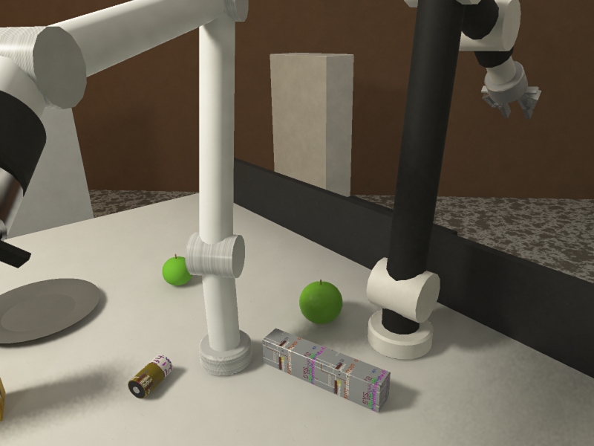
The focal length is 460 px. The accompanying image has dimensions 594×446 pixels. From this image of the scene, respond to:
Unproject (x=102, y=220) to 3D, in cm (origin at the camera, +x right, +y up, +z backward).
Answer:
(-55.5, 0.7, -131.1)

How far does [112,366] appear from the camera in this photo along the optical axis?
731mm

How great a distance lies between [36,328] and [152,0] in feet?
2.056

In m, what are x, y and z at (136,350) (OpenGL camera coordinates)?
(-0.269, -0.213, -0.766)

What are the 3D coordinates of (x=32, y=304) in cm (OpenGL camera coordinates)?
(-51.8, -15.9, -89.7)

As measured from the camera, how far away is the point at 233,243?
63.8 centimetres

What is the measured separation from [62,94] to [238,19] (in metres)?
0.318

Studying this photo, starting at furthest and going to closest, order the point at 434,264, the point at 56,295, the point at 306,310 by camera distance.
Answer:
the point at 56,295 → the point at 434,264 → the point at 306,310

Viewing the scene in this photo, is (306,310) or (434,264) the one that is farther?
(434,264)

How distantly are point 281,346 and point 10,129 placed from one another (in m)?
0.497

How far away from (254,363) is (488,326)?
414 mm

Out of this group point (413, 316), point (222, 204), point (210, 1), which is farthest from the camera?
point (413, 316)

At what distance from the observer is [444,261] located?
845mm

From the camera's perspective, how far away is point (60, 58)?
36.4 centimetres

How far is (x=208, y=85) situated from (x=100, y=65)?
0.203m

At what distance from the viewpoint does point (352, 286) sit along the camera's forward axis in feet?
3.097

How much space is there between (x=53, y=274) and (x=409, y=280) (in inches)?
30.70

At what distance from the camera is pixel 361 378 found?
0.627 meters

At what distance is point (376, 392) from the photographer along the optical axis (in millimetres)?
618

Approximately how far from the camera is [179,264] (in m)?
0.935

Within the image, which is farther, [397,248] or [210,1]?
[397,248]

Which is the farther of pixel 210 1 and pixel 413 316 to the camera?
pixel 413 316

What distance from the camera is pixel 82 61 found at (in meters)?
0.390
